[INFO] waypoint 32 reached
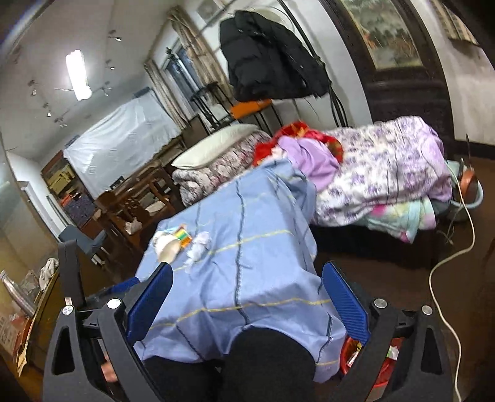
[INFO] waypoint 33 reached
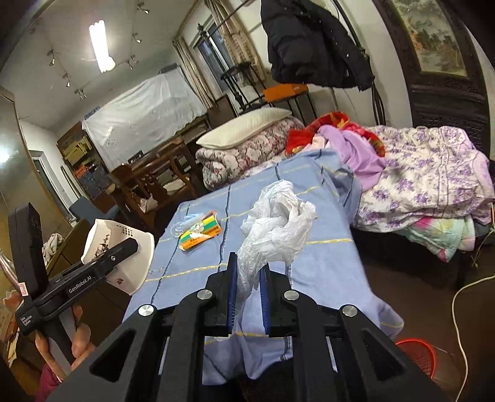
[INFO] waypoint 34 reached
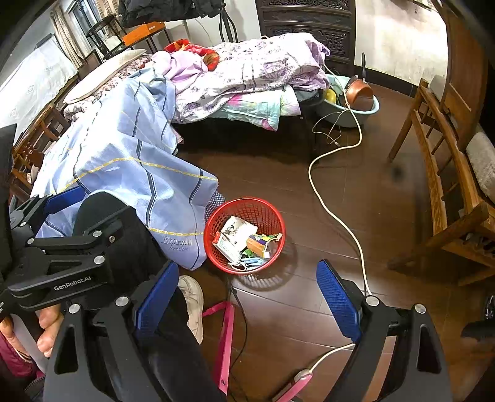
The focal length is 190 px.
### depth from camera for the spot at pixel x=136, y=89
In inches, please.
18.7 inches

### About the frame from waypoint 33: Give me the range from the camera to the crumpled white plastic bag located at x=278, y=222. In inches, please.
4.7 inches

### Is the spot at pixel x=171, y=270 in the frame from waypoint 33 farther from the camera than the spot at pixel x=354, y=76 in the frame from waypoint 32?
Nope

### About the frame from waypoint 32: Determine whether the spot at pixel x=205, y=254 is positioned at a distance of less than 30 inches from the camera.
Yep

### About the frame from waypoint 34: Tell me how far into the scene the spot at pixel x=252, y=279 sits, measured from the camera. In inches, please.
23.2 inches

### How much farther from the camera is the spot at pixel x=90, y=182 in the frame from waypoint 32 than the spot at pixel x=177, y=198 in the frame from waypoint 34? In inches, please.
76.7 inches

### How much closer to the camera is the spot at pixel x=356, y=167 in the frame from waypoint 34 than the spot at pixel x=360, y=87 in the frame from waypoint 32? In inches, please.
12.3 inches

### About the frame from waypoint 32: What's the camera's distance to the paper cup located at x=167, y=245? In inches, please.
18.2 inches

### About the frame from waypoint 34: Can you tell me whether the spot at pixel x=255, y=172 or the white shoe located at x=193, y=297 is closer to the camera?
The white shoe located at x=193, y=297

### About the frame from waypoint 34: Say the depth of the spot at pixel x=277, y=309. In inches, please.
21.0 inches

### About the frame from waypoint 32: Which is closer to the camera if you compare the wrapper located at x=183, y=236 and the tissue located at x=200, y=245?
The tissue

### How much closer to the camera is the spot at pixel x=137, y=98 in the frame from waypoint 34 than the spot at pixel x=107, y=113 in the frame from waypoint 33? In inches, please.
67.0 inches

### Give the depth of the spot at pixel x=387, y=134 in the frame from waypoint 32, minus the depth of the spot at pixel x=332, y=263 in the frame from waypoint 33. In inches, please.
18.4 inches

